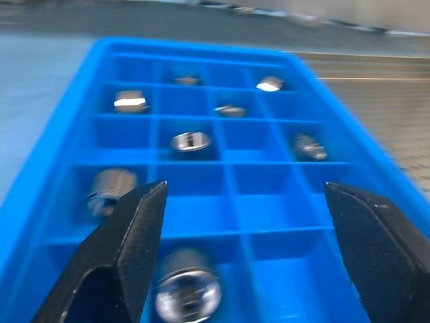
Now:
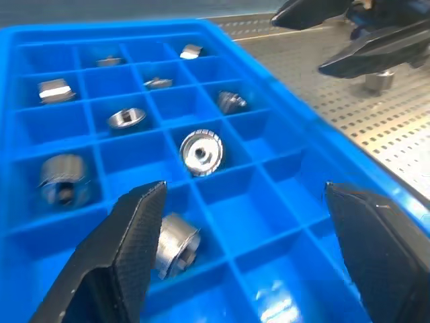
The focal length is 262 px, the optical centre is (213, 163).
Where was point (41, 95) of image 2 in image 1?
[115, 103]
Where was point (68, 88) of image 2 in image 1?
[142, 100]
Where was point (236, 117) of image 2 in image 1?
[311, 165]
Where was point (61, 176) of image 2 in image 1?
[110, 192]
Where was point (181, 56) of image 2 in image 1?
[258, 86]
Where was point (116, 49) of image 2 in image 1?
[197, 70]
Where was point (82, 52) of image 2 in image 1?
[164, 68]
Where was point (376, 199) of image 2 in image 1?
on the gripper
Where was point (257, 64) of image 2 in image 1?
[344, 110]
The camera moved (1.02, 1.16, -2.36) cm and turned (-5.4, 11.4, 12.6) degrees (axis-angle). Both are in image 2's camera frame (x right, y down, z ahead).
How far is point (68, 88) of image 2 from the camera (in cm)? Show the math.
In image 1: (142, 100)
Lens distortion: small
Without the rotation = (142, 100) rotated by (5.4, -11.4, -12.6) degrees = (63, 92)
Parallax in x = 63 − 68 = -5 px, too small to triangulate
Estimated depth ≈ 23.6 cm
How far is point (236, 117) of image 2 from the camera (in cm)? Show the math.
In image 1: (311, 165)
Lens distortion: small
Without the rotation = (311, 165) rotated by (5.4, -11.4, -12.6) degrees = (251, 126)
Parallax in x = 251 − 236 = 15 px
Pixels from centre = 251 − 213 = 38 px
Depth = (focal length × move right − pixels from centre × move ahead) / parallax = (262 × 1.02 − 38 × (-2.36)) / 15 = (267.24 − (-89.68)) / 15 = 356.92 / 15 = 23.8 cm
